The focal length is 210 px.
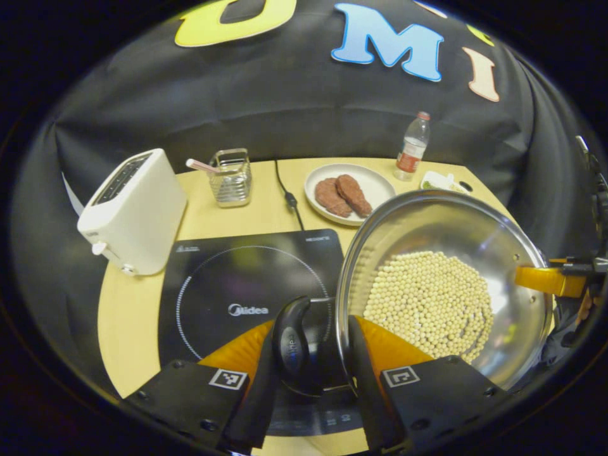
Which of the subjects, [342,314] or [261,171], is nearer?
[342,314]

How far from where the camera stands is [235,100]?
382 millimetres

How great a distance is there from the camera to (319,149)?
544 mm

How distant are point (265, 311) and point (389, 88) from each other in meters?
0.624

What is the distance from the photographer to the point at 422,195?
18.0 centimetres

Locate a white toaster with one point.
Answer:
(131, 212)

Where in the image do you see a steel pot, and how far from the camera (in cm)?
[431,231], 21.0 cm

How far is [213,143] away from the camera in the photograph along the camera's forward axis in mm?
474

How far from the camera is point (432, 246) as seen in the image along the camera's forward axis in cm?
21.5

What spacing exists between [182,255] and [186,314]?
0.110m

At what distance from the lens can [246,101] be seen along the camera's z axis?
0.390m

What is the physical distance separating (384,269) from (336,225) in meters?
0.205

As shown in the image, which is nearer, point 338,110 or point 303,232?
point 303,232

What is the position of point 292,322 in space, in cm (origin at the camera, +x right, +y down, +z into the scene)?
(-0.8, 7.1, 12.2)

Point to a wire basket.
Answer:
[230,177]

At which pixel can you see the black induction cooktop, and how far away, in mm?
(223, 278), 258 mm

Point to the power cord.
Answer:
(288,196)

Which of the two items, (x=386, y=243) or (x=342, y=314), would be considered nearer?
(x=342, y=314)

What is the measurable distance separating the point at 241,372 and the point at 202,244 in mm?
270

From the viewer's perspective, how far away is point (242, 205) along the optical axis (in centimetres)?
43.6

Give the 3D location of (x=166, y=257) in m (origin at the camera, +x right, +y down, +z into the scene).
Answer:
(-0.260, 0.062, 0.313)

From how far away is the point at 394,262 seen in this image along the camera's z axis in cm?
20.9
